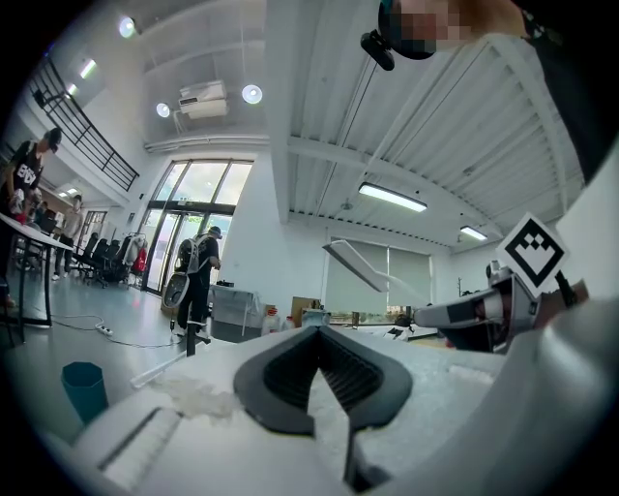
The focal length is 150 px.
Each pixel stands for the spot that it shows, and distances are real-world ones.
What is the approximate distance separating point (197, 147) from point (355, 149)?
4.982 m

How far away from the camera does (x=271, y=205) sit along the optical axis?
3290mm

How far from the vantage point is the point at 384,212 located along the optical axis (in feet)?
9.263

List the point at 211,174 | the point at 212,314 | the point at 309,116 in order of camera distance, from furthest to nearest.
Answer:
the point at 211,174 → the point at 212,314 → the point at 309,116

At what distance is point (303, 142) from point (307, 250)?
214.8cm

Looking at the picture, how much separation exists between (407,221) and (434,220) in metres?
0.629

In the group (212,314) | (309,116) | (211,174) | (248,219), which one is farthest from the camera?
(211,174)

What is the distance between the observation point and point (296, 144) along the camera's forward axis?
1456 mm

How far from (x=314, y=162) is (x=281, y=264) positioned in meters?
2.069

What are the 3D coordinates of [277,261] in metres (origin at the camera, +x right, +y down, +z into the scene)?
(-0.812, 0.178, 3.052)

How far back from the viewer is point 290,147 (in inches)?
57.39

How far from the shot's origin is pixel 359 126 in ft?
4.117

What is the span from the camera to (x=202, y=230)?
10.318ft

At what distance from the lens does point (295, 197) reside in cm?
272.7

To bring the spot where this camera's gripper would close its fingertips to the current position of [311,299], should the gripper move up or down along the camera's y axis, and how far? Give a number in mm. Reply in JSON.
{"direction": "down", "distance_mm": 928}

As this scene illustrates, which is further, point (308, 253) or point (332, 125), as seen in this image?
point (308, 253)

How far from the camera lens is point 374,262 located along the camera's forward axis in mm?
3562

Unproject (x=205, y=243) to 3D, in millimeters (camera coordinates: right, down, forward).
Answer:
(-1437, -120, 1649)

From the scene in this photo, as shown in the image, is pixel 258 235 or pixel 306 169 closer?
pixel 306 169

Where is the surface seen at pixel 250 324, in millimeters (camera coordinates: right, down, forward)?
(-1221, 1358, 2486)

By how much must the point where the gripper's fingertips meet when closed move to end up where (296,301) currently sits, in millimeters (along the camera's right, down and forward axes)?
(-394, 960, 2803)

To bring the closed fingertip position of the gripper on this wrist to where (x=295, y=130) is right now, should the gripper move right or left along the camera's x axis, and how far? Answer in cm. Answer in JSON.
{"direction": "left", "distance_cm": 23.6}

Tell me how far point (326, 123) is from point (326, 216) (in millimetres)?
2143

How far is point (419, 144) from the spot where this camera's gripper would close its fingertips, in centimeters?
213.7

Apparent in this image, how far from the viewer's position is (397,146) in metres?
1.376

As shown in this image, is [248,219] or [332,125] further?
[248,219]

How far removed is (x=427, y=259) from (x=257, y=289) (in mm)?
4848
